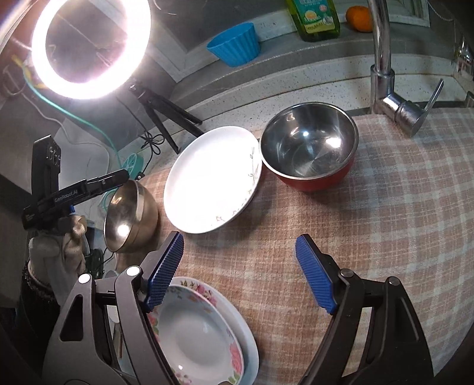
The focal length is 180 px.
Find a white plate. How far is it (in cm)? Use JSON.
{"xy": [212, 177], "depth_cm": 29.9}
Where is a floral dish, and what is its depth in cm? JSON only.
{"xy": [201, 337], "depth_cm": 18.6}
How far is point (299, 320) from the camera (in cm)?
15.2
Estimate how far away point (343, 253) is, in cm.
16.2
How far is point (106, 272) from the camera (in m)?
0.423
